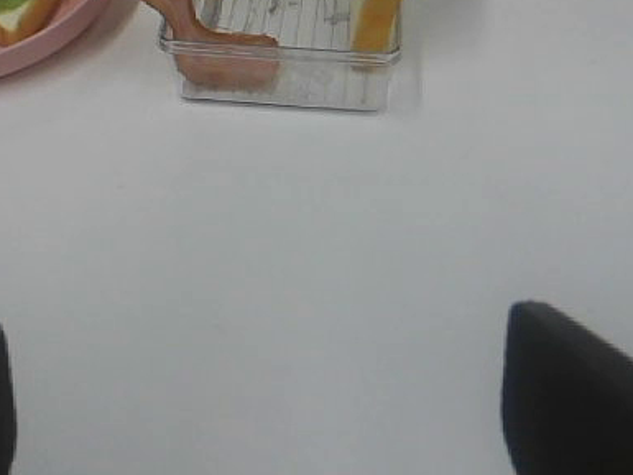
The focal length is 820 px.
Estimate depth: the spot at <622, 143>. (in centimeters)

It's roughly 45.8 centimeters from the lens.

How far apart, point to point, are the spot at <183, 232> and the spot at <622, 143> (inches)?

I'd say 9.5 inches.

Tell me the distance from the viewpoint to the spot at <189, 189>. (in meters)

Its depth is about 0.435 meters.

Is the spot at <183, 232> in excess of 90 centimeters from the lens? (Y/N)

N

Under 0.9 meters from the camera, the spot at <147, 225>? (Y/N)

Y

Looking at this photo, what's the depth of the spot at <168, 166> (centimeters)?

Somewhere near 44.3 centimeters.

